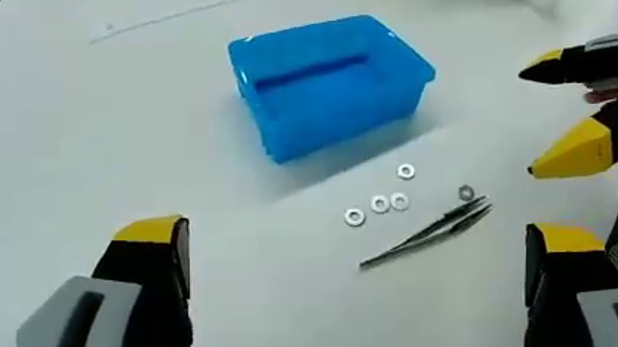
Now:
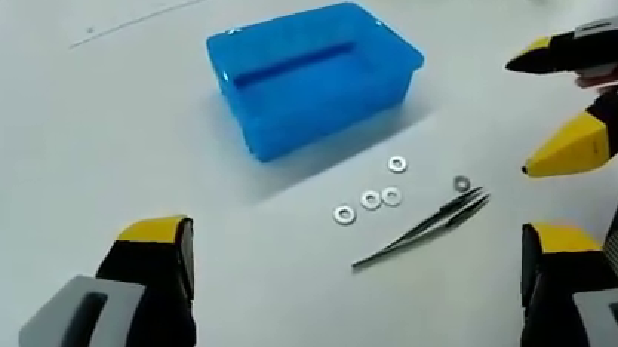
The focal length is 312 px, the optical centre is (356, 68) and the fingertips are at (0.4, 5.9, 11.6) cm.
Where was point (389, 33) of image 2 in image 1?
[402, 46]
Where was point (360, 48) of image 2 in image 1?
[374, 59]
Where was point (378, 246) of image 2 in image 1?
[385, 247]
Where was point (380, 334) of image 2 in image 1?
[384, 332]
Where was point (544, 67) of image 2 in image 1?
[555, 78]
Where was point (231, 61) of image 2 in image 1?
[251, 66]
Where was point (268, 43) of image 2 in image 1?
[287, 51]
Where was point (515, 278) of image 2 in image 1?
[518, 281]
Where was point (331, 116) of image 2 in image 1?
[344, 123]
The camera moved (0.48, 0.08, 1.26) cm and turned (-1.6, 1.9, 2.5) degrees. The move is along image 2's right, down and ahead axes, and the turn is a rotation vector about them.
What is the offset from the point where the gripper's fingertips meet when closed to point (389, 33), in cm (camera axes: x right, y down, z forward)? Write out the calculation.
Same point in image 1: (402, 46)
Lens distortion: small
With the camera's turn undone = (402, 46) rotated by (1.6, -1.9, -2.5) degrees = (390, 36)
Parallax in y = 36 - 33 = 3 px, too small to triangulate
Depth ≈ 30.8 cm
Right of the camera = (x - centre x) · depth / focal length = (389 - 356) · 30.8 / 312 = 3.3 cm
Down from the camera = (y - centre y) · depth / focal length = (33 - 68) · 30.8 / 312 = -3.5 cm
From the fingertips = (right, down, depth) - fingertips = (3.3, -3.5, 30.8) - (0.4, 5.9, 11.6) = (2.9, -9.4, 19.2) cm
Between the fingers? no
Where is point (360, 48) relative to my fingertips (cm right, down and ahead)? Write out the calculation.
Same point in image 1: (374, 59)
Lens distortion: small
With the camera's turn undone = (374, 59) rotated by (1.6, -1.9, -2.5) degrees = (363, 50)
Parallax in x = 363 - 360 = 3 px, too small to triangulate
Depth ≈ 34.9 cm
Right of the camera = (x - centre x) · depth / focal length = (360 - 356) · 34.9 / 312 = 0.4 cm
Down from the camera = (y - centre y) · depth / focal length = (48 - 68) · 34.9 / 312 = -2.2 cm
From the fingertips = (right, down, depth) - fingertips = (0.4, -2.2, 34.9) - (0.4, 5.9, 11.6) = (0.0, -8.1, 23.3) cm
Between the fingers? no
